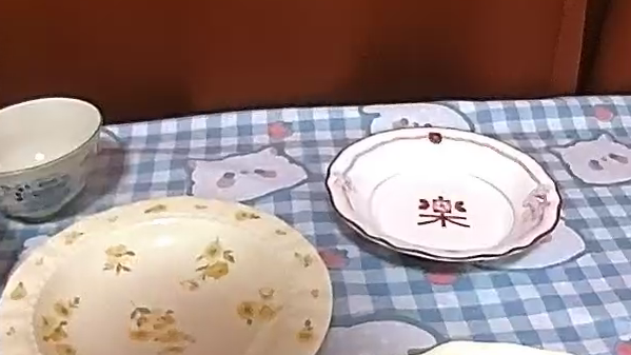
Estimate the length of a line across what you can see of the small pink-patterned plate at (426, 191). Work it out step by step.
True size ≈ 17.5 cm
Edges: (327, 184), (561, 205)
Apparent size = √((561 - 327)² + (205 - 184)²) = 235 px
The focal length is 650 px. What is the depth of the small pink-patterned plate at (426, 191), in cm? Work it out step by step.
Depth = focal length × true size / apparent size = 650 × 17.5 / 235 = 48.4 cm
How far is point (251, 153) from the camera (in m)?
0.579
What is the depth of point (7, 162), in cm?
51.3
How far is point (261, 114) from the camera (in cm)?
62.0
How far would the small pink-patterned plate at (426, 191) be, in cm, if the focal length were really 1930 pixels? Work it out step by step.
Depth = focal length × true size / apparent size = 1930 × 17.5 / 235 = 143.7 cm
